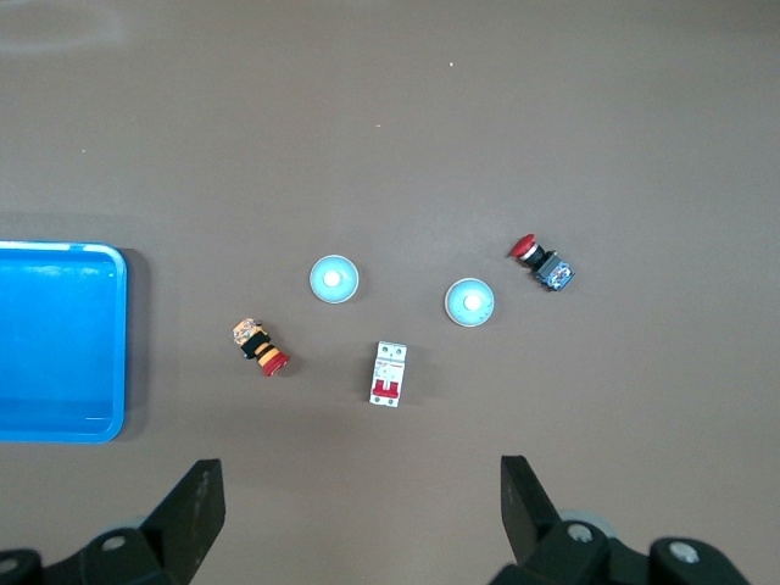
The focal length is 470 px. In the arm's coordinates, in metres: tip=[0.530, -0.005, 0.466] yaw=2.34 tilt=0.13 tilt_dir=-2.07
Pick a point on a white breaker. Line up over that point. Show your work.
White breaker: at (391, 354)
Going straight down, the gripper lands at: (395, 341)
Gap right in the picture ≈ -0.004 m
Gap up in the picture ≈ -0.011 m
Picture right, in the arm's axes = (cos(yaw), sin(yaw)) = (cos(2.34), sin(2.34)) = (-0.696, 0.718)
Picture up, in the arm's axes = (-sin(yaw), cos(yaw)) = (-0.718, -0.696)
Move = gap right × picture right + gap up × picture up = -0.004 × (-0.696, 0.718) + (-0.011) × (-0.718, -0.696) = (0.011, 0.005) m
Goal = tip + move = (0.530, -0.005) + (0.011, 0.005) = (0.541, 0.000) m
Distance to move = √(0.011² + 0.005²) = 0.012 m
Lined up before the move (within 0.02 m)? 0.012 < 0.02, so yes
